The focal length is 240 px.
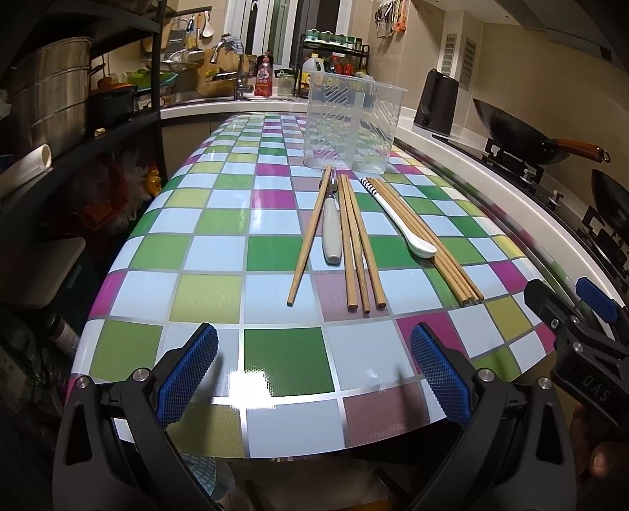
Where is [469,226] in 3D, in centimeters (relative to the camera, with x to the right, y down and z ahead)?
(21.3, -4.0, 28.3)

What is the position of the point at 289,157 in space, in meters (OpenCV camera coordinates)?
(-0.044, -0.172, 0.396)

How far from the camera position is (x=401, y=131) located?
1.959ft

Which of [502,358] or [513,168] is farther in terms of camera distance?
[513,168]

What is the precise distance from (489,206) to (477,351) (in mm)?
329

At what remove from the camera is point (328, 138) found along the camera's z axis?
34.2 centimetres

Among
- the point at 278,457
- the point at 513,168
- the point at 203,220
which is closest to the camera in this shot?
the point at 278,457

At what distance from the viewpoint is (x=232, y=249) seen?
195 mm

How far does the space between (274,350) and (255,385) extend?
0.97 inches

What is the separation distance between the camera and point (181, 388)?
7.2 cm

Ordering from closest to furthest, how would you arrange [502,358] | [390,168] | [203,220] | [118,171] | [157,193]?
[502,358] < [203,220] < [390,168] < [118,171] < [157,193]

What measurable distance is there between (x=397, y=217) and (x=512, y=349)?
0.600ft

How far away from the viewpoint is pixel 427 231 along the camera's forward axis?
0.250m

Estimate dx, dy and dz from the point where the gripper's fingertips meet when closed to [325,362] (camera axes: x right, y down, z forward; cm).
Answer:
(0.6, 2.7, 0.0)

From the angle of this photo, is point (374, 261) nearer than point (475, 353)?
No

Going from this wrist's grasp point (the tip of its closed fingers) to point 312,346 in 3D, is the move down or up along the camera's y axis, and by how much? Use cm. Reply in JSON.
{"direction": "down", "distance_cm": 1.9}

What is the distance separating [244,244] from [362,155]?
263mm

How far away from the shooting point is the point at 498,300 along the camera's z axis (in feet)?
0.600

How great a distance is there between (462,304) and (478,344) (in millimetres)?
41

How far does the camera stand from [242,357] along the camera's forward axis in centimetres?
12.6

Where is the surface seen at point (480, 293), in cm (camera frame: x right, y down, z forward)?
(15.1, 3.5, 18.1)

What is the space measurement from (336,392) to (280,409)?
0.032m

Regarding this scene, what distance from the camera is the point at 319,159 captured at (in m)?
0.362

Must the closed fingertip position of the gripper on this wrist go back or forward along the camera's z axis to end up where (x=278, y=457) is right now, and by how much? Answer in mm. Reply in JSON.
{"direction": "back", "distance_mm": 43}

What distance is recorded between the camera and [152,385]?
0.201 feet

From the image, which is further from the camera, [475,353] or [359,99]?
[359,99]

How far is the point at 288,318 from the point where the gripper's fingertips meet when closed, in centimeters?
2.7
